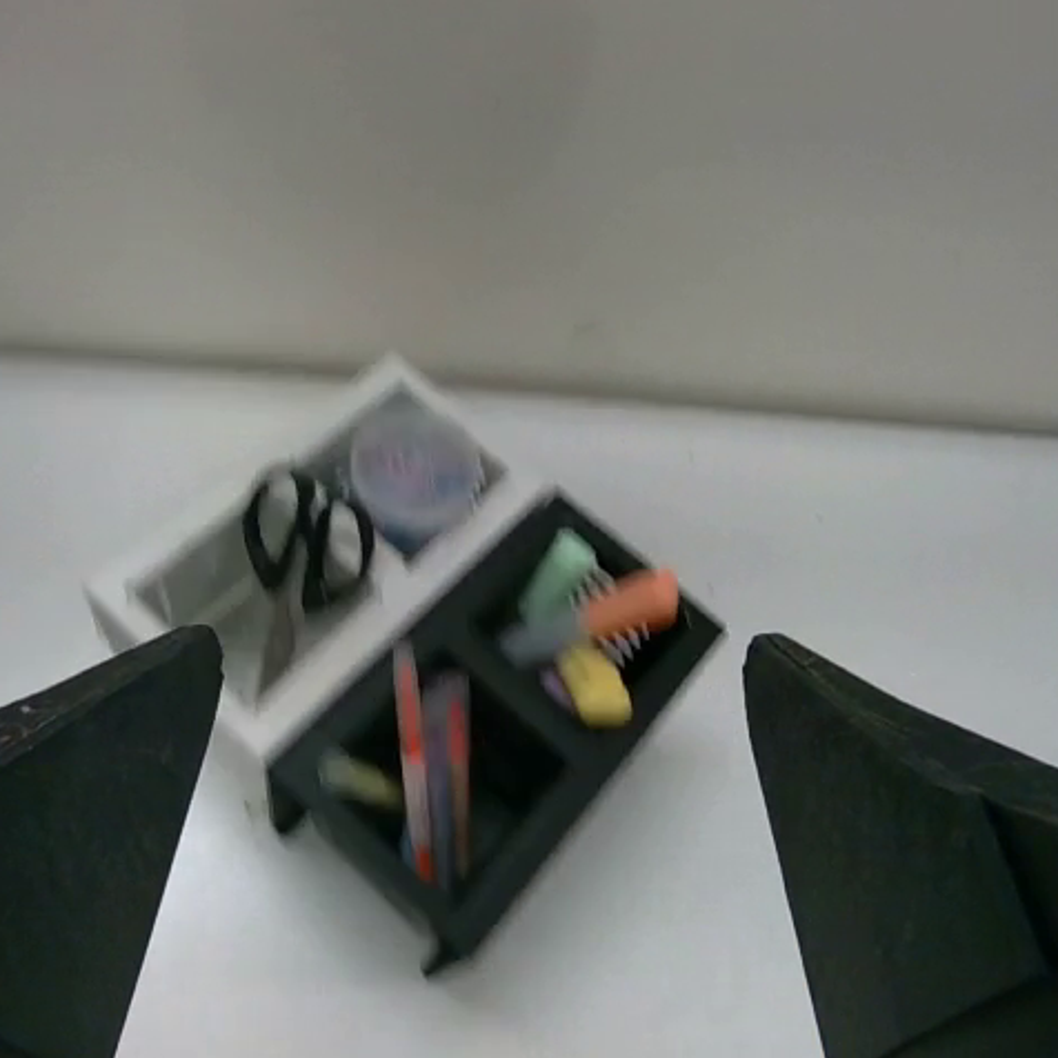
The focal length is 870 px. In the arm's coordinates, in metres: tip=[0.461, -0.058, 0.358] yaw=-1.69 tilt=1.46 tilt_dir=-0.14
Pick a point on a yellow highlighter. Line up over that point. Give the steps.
Yellow highlighter: at (594, 683)
Where the gripper would land: (353, 949)
Error right in the picture ~ 0.086 m
Error up in the picture ~ 0.090 m
Picture right, in the arm's axes = (cos(yaw), sin(yaw)) = (cos(-1.69), sin(-1.69)) = (-0.119, -0.993)
Picture up, in the arm's axes = (-sin(yaw), cos(yaw)) = (0.993, -0.119)
Move = error right * picture right + error up * picture up = 0.086 * (-0.119, -0.993) + 0.090 * (0.993, -0.119) = (0.079, -0.096) m
Goal = tip + move = (0.461, -0.058) + (0.079, -0.096) = (0.540, -0.154) m
Distance to move = sqrt(0.079**2 + (-0.096)**2) = 0.124 m
Already lined up (within 0.02 m)? 0.124 >= 0.02, so no
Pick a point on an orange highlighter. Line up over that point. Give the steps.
Orange highlighter: at (643, 599)
Where the gripper would land: (353, 949)
Error right in the picture ~ 0.103 m
Error up in the picture ~ 0.122 m
Picture right, in the arm's axes = (cos(yaw), sin(yaw)) = (cos(-1.69), sin(-1.69)) = (-0.119, -0.993)
Picture up, in the arm's axes = (-sin(yaw), cos(yaw)) = (0.993, -0.119)
Move = error right * picture right + error up * picture up = 0.103 * (-0.119, -0.993) + 0.122 * (0.993, -0.119) = (0.109, -0.117) m
Goal = tip + move = (0.461, -0.058) + (0.109, -0.117) = (0.570, -0.175) m
Distance to move = sqrt(0.109**2 + (-0.117)**2) = 0.160 m
Already lined up (within 0.02 m)? 0.160 >= 0.02, so no
